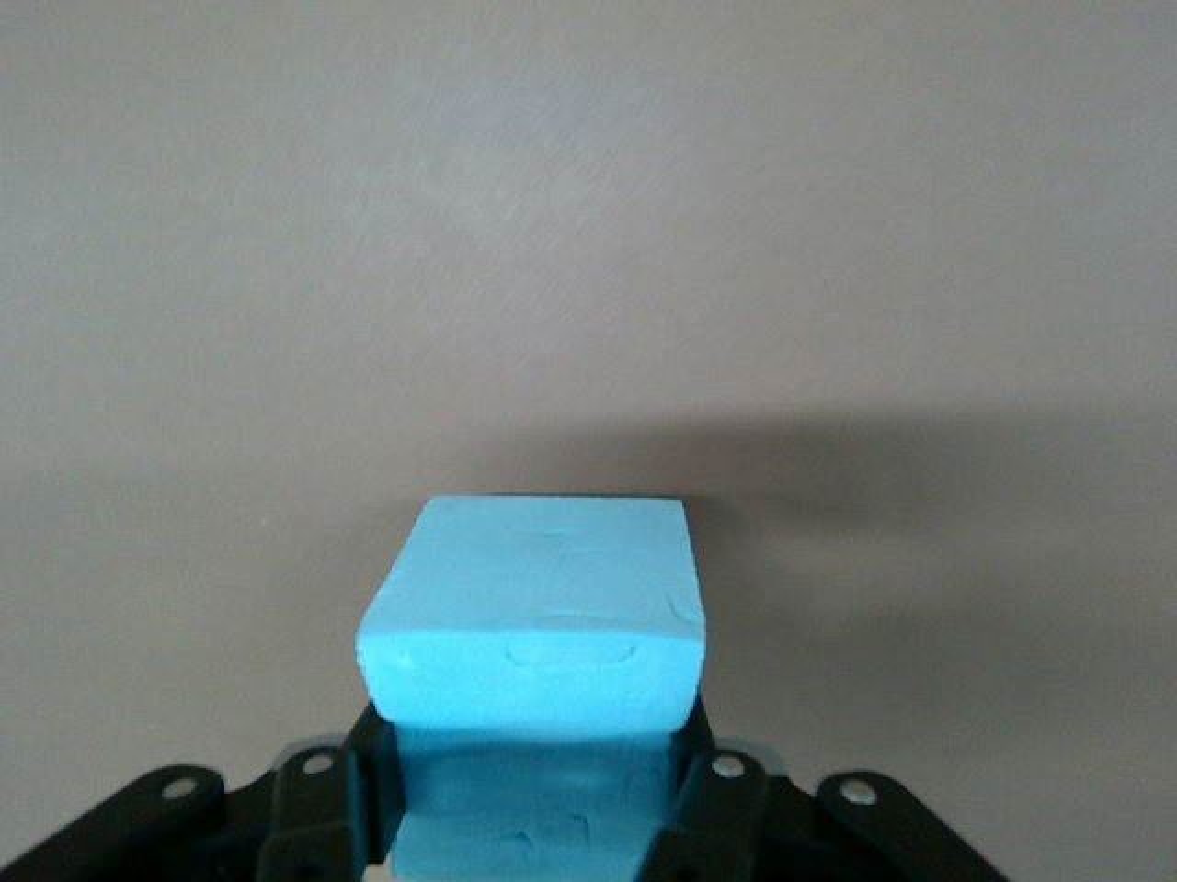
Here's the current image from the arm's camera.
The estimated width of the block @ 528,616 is 0.06 m.
